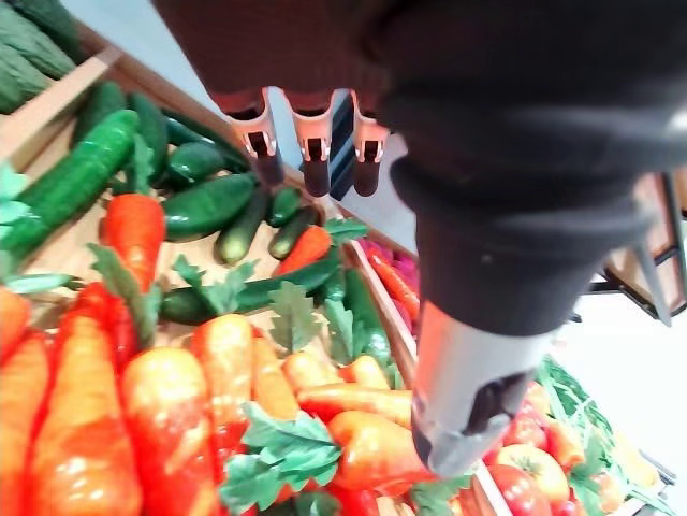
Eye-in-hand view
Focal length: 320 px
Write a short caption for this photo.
Robot gripper above a vegetable display
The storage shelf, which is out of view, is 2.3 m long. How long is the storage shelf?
The storage shelf is 2.3 m long.
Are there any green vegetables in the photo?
Yes, there are
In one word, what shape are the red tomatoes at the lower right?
Round
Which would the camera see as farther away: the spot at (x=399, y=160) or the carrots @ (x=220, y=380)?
The carrots @ (x=220, y=380).
